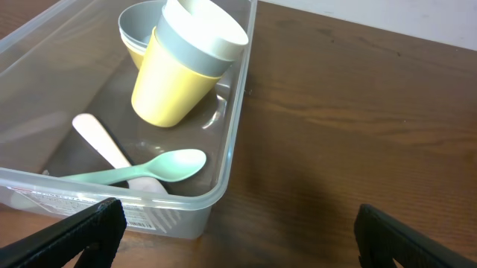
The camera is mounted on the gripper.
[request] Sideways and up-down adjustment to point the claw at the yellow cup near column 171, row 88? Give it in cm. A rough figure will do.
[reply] left 6, then up 2
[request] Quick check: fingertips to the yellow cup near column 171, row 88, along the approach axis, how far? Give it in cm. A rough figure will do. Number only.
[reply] 15
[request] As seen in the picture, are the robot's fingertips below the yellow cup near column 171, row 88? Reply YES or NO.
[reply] YES.
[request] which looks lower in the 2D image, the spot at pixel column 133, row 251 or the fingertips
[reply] The spot at pixel column 133, row 251.
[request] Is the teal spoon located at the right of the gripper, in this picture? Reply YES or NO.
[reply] NO.
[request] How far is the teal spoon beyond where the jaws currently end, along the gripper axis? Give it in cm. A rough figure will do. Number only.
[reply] 13
